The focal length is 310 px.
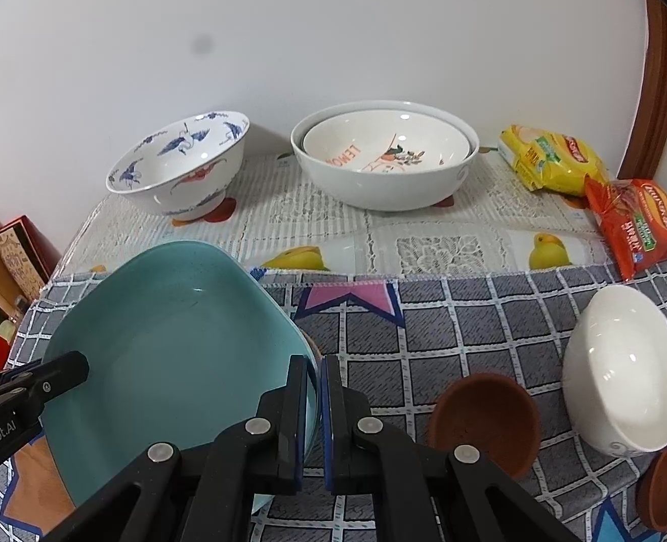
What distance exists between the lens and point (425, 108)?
1.131 ft

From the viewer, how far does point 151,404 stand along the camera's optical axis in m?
0.140

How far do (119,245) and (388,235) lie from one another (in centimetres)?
31.7

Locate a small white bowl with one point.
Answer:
[625,371]

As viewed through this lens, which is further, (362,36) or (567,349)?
(362,36)

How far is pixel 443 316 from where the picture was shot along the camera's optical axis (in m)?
0.223

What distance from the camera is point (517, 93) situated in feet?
1.135

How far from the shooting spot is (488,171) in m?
0.358

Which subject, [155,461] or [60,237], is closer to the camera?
[155,461]

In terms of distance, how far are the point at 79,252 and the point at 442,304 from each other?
17.47 inches

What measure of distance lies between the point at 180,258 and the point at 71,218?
548mm

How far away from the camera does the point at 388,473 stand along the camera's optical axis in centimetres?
5.8

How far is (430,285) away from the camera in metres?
0.241

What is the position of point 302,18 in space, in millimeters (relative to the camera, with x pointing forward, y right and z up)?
(289, -32, 310)

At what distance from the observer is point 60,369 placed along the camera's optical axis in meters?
0.108

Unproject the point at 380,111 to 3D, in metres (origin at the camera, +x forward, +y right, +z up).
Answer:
(0.363, 0.063, 0.205)

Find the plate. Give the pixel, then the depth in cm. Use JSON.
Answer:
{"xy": [170, 336], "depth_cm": 15.9}

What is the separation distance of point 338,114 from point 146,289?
1.020ft

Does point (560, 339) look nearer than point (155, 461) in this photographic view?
No
